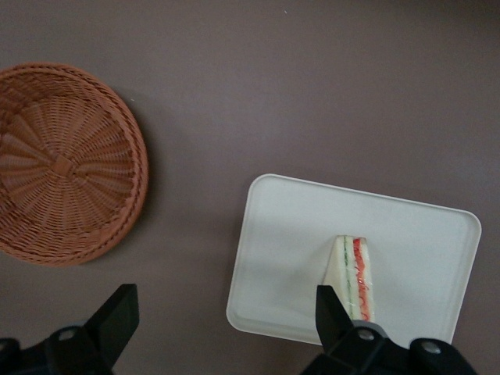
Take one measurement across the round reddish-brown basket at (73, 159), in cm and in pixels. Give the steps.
Physical size ≈ 28.1 cm
Opposite edges: (73, 67), (73, 264)
Apparent size = 264 - 67 = 197 px
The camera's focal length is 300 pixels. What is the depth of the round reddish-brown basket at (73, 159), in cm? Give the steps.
Distance = focal length · physical size / apparent size = 300 · 28.1 / 197 = 42.8 cm
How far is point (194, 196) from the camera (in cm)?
48.7
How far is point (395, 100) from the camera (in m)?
0.467
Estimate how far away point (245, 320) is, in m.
0.505
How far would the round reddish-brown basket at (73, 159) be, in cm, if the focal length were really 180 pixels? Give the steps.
Distance = focal length · physical size / apparent size = 180 · 28.1 / 197 = 25.7 cm
